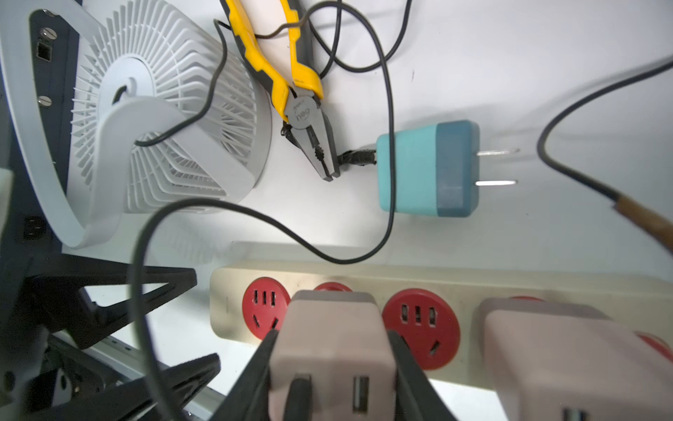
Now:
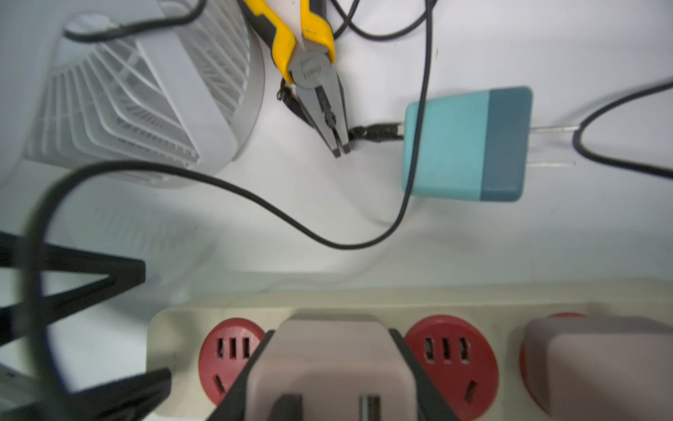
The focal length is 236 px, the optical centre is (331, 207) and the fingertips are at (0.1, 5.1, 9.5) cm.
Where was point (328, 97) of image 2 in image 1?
[316, 134]
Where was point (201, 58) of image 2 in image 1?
[218, 125]
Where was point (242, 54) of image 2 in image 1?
[249, 108]
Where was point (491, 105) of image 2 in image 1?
[438, 138]
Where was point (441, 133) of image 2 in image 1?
[403, 162]
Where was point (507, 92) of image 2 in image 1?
[451, 125]
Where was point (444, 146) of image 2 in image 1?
[406, 173]
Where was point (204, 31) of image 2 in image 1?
[216, 107]
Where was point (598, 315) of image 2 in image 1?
[552, 301]
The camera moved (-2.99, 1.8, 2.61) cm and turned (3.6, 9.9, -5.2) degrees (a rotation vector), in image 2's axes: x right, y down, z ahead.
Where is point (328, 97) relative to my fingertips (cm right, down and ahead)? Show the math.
In image 1: (316, 134)
Lens distortion: small
Without the rotation = (316, 134) rotated by (-3.6, -9.9, 5.2) degrees = (281, 146)
Parallax in y = 146 − 97 = 49 px
Pixels from centre = 146 − 207 = -61 px
Depth = (focal length × move down − pixels from centre × move ahead) ÷ parallax = (236 × 1.8 − (-61) × 2.61) ÷ 49 = (424.8 − (-159.21)) ÷ 49 = 584.01 ÷ 49 = 11.9 cm
Right of the camera ≈ -0.1 cm
Down from the camera ≈ -5.2 cm
Offset = (right, down, depth) − fingertips = (-0.1, -5.2, 11.9) − (0.1, 5.1, 9.5) = (-0.2, -10.3, 2.4) cm
Would the fingertips close on that exact spot? no
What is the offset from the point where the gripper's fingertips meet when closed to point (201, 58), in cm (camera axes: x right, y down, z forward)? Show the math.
In image 1: (218, 125)
Lens distortion: small
Without the rotation = (218, 125) rotated by (-3.6, -9.9, 5.2) degrees = (174, 121)
Parallax in y = 121 − 58 = 63 px
Pixels from centre = 121 − 207 = -86 px
Depth = (focal length × move down − pixels from centre × move ahead) ÷ parallax = (236 × 1.8 − (-86) × 2.61) ÷ 63 = (424.8 − (-224.46)) ÷ 63 = 649.26 ÷ 63 = 10.3 cm
Right of the camera ≈ -5.7 cm
Down from the camera ≈ -6.1 cm
Offset = (right, down, depth) − fingertips = (-5.7, -6.1, 10.3) − (0.1, 5.1, 9.5) = (-5.8, -11.2, 0.8) cm
Would the fingertips close on that exact spot? no
